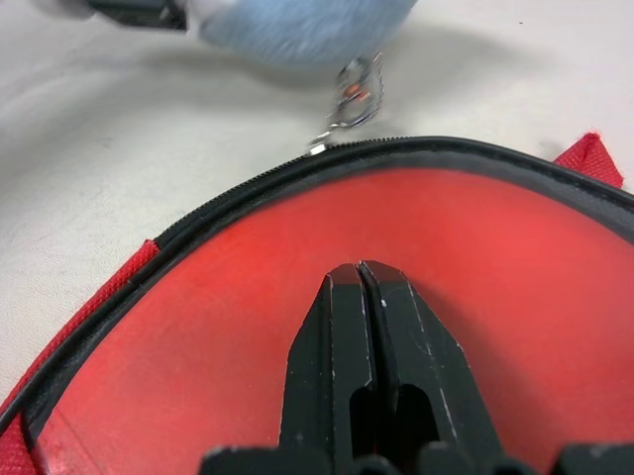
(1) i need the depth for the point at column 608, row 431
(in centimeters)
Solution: 8.2 centimeters
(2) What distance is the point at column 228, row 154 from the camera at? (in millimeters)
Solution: 148 millimeters
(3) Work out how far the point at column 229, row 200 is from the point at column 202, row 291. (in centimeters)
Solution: 2.8 centimeters
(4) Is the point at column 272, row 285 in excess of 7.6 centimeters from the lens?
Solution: yes
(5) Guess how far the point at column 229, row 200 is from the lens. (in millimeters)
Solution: 116 millimeters
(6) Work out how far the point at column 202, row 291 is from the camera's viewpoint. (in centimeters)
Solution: 10.6 centimeters
